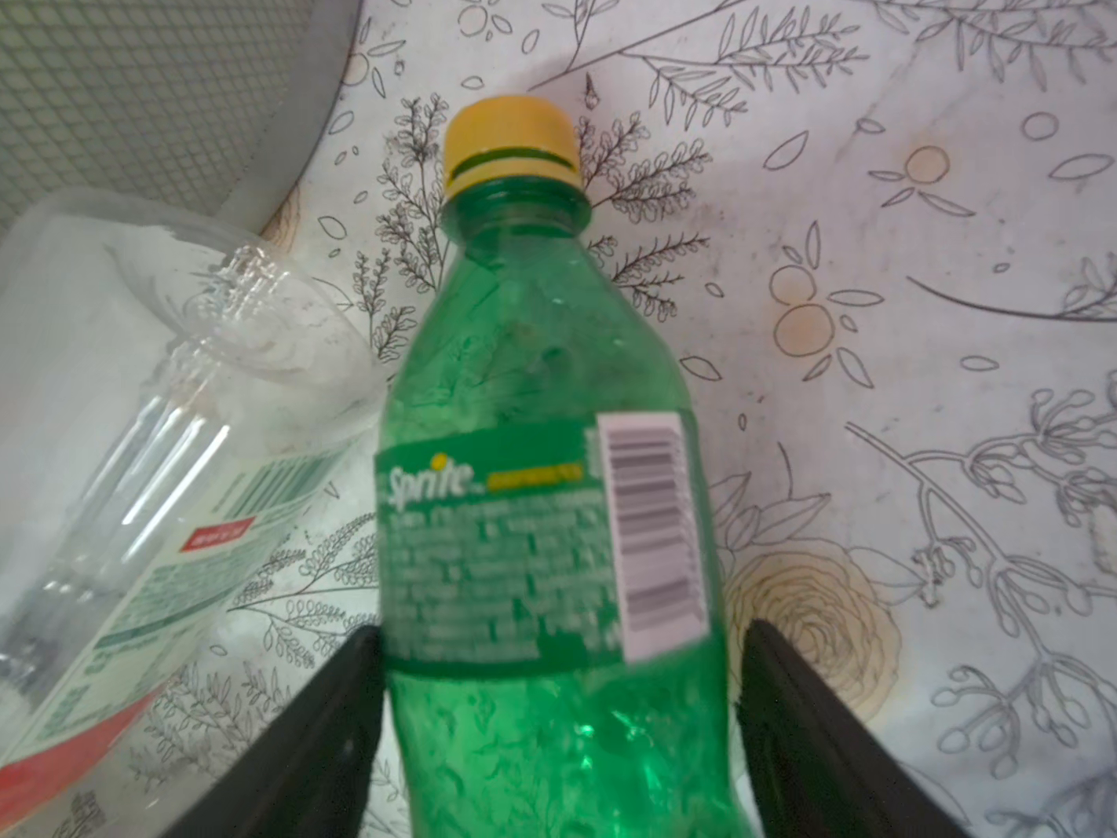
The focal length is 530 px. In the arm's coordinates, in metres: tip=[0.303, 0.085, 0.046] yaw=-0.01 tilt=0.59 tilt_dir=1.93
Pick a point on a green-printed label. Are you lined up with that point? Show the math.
Green-printed label: pixel (497, 561)
Spot straight below the gripper: (558, 657)
Error right in the image ≈ -0.002 m
Error up in the image ≈ 0.022 m
Image right, in the arm's axes = (cos(yaw), sin(yaw)) = (cos(-0.01), sin(-0.01)) = (1.000, -0.010)
Image up, in the arm's axes = (-sin(yaw), cos(yaw)) = (0.010, 1.000)
Move = error right × image right + error up × image up = -0.002 × (1.000, -0.010) + 0.022 × (0.010, 1.000) = (-0.002, 0.022) m
New position = tip + move = (0.303, 0.085) + (-0.002, 0.022) = (0.301, 0.107) m
Length of the move = √((-0.002)² + 0.022²) = 0.022 m
Lined up (within 0.02 m)? 0.022 ≥ 0.02, so no
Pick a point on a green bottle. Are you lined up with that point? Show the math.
Green bottle: pixel (549, 574)
Spot straight below the gripper: (558, 657)
Error right in the image ≈ 0.005 m
Error up in the image ≈ 0.020 m
Image right, in the arm's axes = (cos(yaw), sin(yaw)) = (cos(-0.01), sin(-0.01)) = (1.000, -0.010)
Image up, in the arm's axes = (-sin(yaw), cos(yaw)) = (0.010, 1.000)
Move = error right × image right + error up × image up = 0.005 × (1.000, -0.010) + 0.020 × (0.010, 1.000) = (0.005, 0.020) m
New position = tip + move = (0.303, 0.085) + (0.005, 0.020) = (0.308, 0.105) m
Length of the move = √(0.005² + 0.020²) = 0.021 m
Lined up (within 0.02 m)? 0.021 ≥ 0.02, so no
